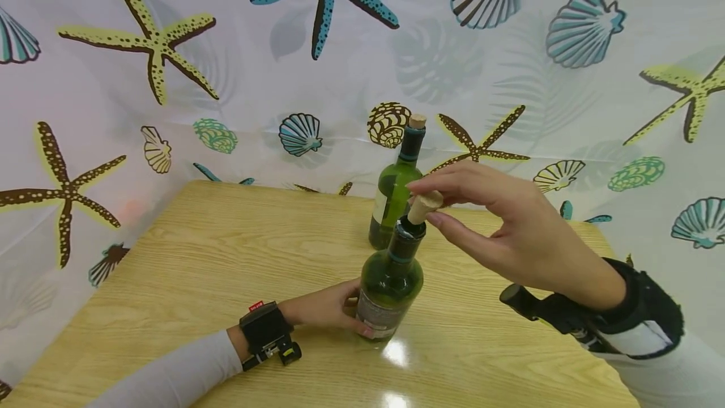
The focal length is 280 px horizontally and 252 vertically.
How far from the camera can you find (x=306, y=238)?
596 millimetres

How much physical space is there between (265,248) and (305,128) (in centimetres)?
27.4

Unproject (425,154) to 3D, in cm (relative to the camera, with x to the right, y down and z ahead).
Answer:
(12.5, -10.5, 55.3)

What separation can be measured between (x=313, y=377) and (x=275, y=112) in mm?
489

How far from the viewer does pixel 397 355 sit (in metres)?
0.441

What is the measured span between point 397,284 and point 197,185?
58.4 centimetres

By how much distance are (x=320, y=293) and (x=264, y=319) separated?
4.80 inches

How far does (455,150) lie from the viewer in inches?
21.06

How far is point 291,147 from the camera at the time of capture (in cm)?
57.8

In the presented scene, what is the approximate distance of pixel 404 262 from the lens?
0.958ft

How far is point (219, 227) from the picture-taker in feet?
1.975

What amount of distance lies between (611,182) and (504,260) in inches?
22.88

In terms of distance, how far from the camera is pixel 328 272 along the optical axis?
21.23 inches

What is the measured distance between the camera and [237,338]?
360 millimetres

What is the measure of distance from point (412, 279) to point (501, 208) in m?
0.170

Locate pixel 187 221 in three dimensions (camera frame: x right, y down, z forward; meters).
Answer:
(-0.368, 0.043, 0.604)

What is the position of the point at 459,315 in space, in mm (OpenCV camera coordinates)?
(172, 216, 494)

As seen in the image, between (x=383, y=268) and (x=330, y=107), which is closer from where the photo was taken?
(x=383, y=268)

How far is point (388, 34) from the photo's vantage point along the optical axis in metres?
0.407

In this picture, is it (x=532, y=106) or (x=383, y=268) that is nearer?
(x=383, y=268)
